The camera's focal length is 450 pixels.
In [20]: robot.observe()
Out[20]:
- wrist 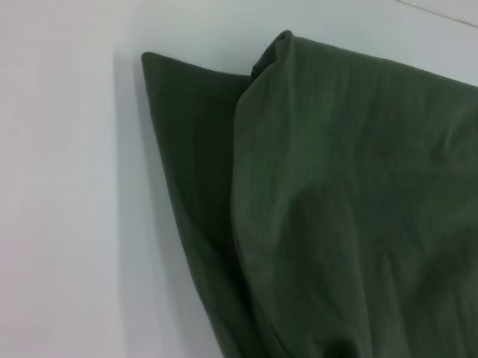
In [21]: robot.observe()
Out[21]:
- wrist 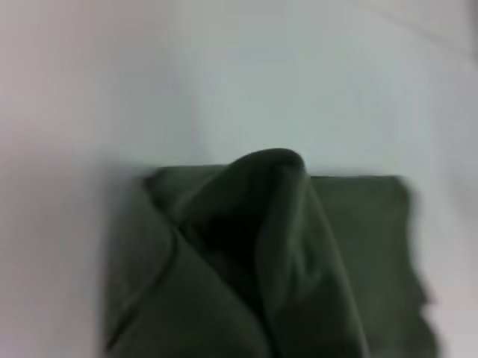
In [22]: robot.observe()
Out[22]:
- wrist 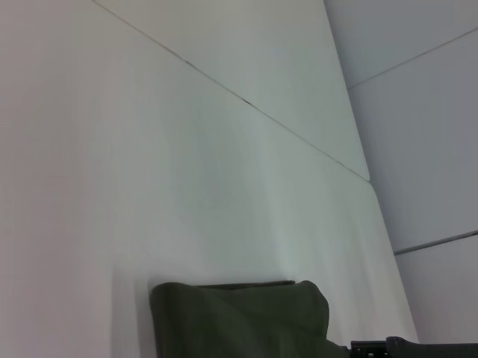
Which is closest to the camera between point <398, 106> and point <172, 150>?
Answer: point <172, 150>
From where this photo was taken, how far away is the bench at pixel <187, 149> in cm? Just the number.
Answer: 40.9
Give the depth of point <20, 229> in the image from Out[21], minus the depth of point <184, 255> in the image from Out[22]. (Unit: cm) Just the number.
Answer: -10.9
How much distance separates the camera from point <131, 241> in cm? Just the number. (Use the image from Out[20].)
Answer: 21.5
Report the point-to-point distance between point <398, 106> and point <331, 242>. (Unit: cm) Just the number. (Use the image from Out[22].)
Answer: 42.5
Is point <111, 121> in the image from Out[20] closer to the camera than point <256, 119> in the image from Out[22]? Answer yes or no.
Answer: Yes
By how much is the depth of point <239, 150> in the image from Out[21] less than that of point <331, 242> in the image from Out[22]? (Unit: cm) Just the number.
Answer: 25.2
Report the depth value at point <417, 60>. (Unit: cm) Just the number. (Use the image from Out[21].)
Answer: 62.6
